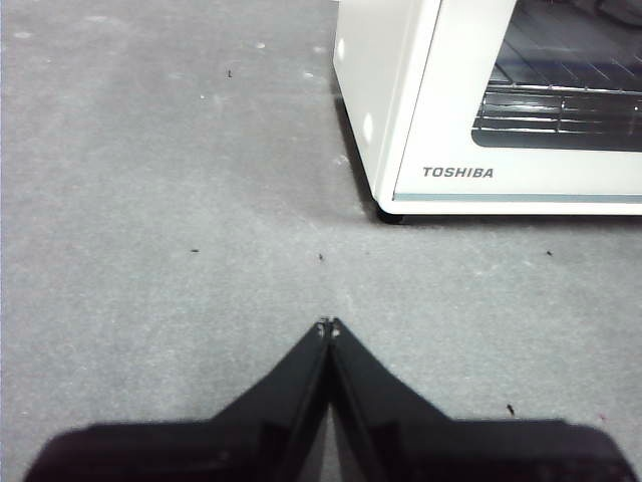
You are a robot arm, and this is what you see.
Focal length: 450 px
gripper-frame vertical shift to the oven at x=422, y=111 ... up by 53 millimeters
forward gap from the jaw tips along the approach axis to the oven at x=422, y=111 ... 123 millimeters
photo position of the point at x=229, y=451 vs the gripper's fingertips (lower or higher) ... lower
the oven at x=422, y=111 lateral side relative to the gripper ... right
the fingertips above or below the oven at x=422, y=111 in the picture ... below
